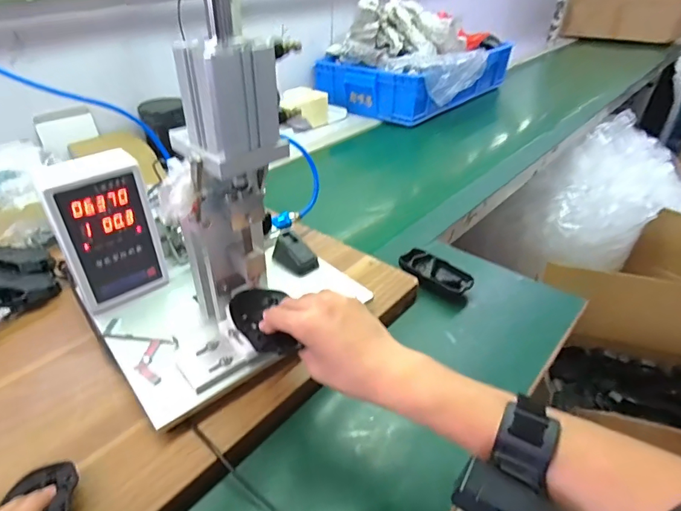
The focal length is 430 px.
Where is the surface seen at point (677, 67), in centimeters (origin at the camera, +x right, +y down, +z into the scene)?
(140.1, -79.0, 194.7)

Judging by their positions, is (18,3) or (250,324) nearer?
(250,324)

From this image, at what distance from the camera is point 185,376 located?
43.9cm

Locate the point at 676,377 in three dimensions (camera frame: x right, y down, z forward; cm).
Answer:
(75.1, 27.5, 104.6)

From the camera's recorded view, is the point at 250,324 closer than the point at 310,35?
Yes

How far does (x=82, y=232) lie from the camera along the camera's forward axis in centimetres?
46.9

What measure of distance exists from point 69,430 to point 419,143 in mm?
1158

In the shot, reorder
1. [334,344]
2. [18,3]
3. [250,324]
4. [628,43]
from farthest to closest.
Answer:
[628,43], [18,3], [250,324], [334,344]

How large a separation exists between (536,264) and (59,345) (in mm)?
1210

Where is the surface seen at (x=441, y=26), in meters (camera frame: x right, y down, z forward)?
(0.288, -0.670, 1.281)

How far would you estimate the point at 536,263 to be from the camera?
1.29 metres

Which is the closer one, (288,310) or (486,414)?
(486,414)

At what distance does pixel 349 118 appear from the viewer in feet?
4.32

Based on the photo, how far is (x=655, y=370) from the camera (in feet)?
3.40

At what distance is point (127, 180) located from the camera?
47.9cm

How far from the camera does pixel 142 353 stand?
469mm

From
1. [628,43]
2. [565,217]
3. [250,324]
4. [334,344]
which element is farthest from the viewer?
[628,43]

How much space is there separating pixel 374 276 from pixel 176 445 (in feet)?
1.12

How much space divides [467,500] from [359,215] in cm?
113.0

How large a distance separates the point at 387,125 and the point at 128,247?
0.98 metres

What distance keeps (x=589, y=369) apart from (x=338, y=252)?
0.68 metres

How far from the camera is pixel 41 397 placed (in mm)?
441

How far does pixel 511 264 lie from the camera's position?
1.33 m
